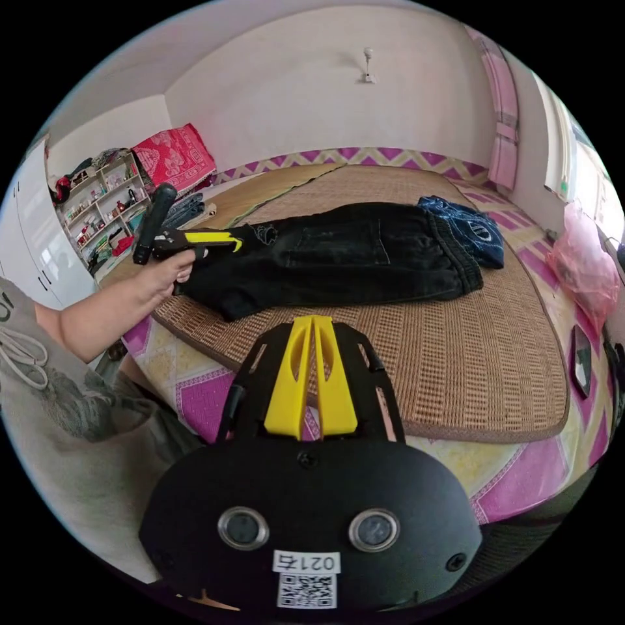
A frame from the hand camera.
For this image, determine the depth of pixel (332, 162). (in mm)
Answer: About 1523 mm.
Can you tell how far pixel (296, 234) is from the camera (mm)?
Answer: About 466 mm from the camera.
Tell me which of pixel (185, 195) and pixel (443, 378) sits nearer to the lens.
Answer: Pixel (443, 378) is in front.
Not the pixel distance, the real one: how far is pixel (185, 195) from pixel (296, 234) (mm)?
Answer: They're about 2603 mm apart.
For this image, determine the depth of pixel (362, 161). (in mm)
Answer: 1408 mm.
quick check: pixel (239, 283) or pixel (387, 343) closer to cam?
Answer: Pixel (387, 343), I think.
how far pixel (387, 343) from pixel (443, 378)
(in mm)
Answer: 89 mm or so.
